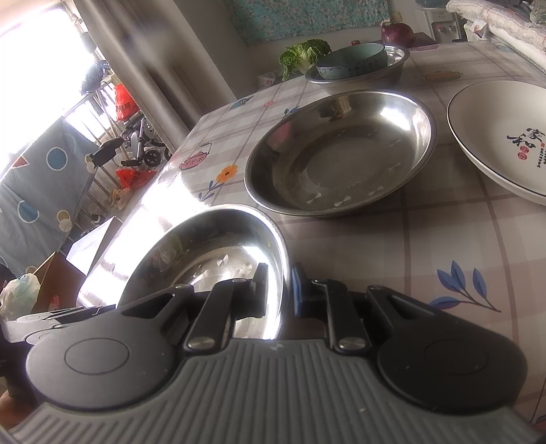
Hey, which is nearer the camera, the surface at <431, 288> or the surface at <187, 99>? the surface at <431, 288>
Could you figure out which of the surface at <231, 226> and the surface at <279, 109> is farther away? the surface at <279, 109>
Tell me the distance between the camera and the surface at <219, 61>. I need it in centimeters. about 152.6 cm
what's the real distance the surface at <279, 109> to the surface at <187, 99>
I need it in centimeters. about 138.3 cm
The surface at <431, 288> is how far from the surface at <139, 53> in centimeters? about 181.7 cm
